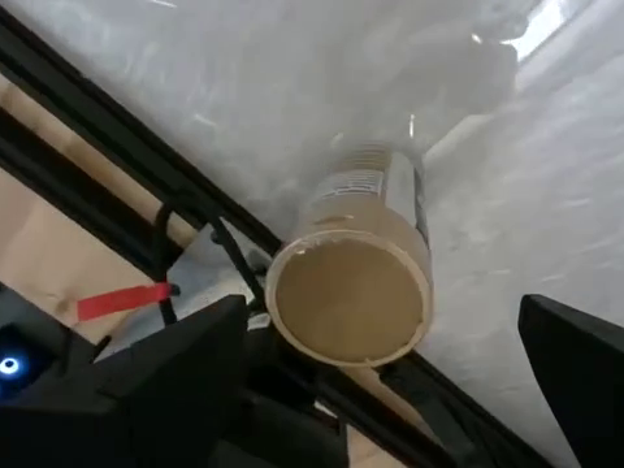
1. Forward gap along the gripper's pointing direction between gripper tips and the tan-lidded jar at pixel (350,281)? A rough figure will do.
0.03 m forward.
